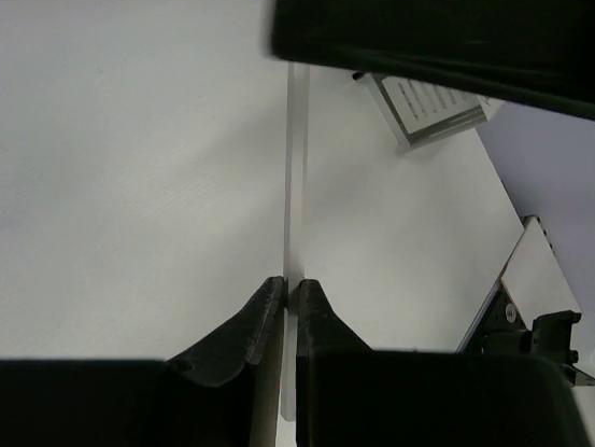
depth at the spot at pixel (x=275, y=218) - 16.5 inches.
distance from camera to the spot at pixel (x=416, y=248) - 21.2 inches.
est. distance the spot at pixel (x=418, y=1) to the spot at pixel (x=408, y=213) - 18.7 inches.
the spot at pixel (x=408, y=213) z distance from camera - 21.3 inches.
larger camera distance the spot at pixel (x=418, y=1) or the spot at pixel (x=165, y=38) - The spot at pixel (x=165, y=38).
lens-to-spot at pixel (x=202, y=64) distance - 15.9 inches.
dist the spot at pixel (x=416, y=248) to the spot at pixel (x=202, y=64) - 13.1 inches.
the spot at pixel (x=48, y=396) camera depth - 1.2 inches.
